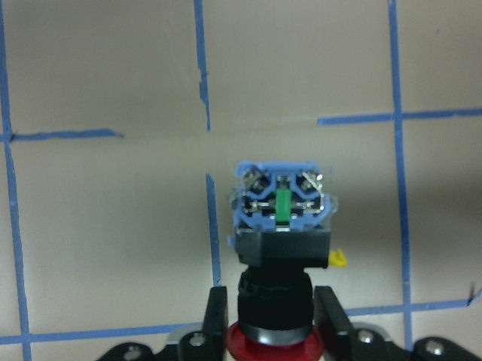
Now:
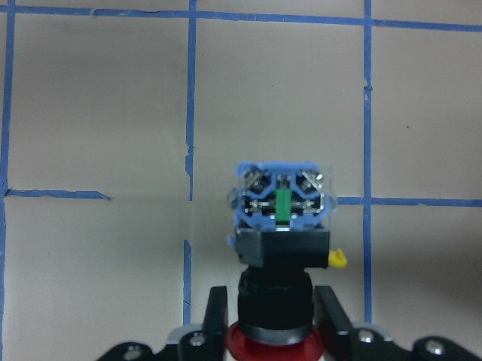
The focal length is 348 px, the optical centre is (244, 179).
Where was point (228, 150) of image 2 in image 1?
[244, 72]
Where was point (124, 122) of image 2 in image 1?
[128, 51]
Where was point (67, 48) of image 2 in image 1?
out of view
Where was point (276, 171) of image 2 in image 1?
moved
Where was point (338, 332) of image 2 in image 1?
on the gripper
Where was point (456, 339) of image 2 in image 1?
out of view
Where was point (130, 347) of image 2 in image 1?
on the gripper
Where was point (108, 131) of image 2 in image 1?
[111, 62]
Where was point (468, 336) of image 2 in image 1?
out of view
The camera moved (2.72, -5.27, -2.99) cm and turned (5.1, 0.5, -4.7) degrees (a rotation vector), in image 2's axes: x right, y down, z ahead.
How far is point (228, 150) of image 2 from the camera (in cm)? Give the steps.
In image 1: (244, 72)
Lens distortion: small
Without the rotation = (244, 72) rotated by (-5.1, -0.5, 4.7) degrees = (248, 105)
Shift in y = 105 - 150 = -45 px
Pixels from centre = 105 - 179 = -74 px
Depth = (focal length * move down - pixels from centre * move ahead) / shift = (348 * (-5.27) - (-74) * (-2.99)) / (-45) = (-1833.96 - 221.26) / (-45) = -2055.22 / (-45) = 45.7 cm
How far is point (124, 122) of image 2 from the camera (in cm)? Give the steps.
In image 1: (128, 51)
Lens distortion: small
Without the rotation = (128, 51) rotated by (-5.1, -0.5, 4.7) degrees = (137, 76)
Shift in y = 76 - 122 = -46 px
Pixels from centre = 76 - 179 = -103 px
Depth = (focal length * move down - pixels from centre * move ahead) / shift = (348 * (-5.27) - (-103) * (-2.99)) / (-46) = (-1833.96 - 307.97) / (-46) = -2141.93 / (-46) = 46.6 cm
